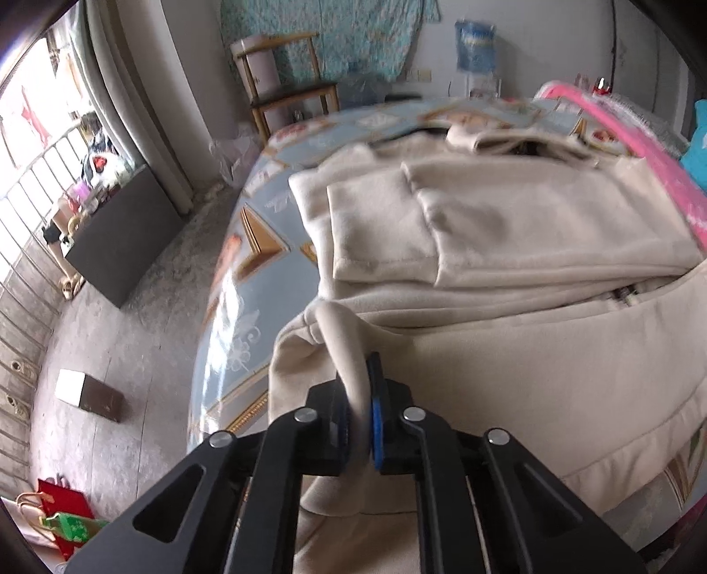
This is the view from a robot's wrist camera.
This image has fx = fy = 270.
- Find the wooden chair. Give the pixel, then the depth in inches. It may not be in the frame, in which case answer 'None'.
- column 283, row 88, 41.2 inches
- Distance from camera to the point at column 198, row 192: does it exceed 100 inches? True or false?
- False
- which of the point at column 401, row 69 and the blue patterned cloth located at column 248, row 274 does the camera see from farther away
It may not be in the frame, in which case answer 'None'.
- Comparing the point at column 401, row 69 with the blue patterned cloth located at column 248, row 274, the object at greater depth is the point at column 401, row 69.
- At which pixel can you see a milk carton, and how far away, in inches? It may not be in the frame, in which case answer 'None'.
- None
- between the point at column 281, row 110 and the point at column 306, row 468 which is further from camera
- When the point at column 281, row 110 and the point at column 306, row 468 are compared by camera distance, the farther is the point at column 281, row 110.
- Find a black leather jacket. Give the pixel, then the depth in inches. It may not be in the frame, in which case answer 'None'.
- None
